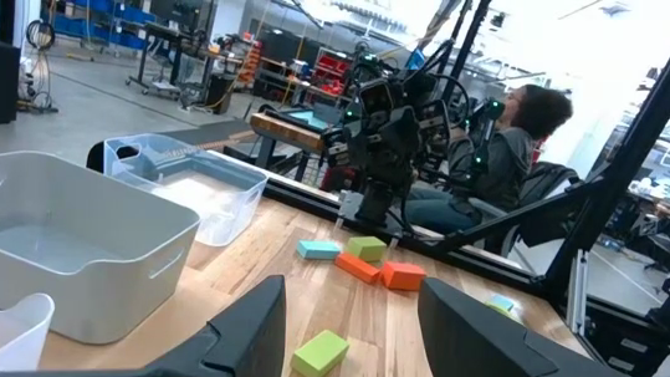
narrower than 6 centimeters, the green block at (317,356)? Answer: Yep
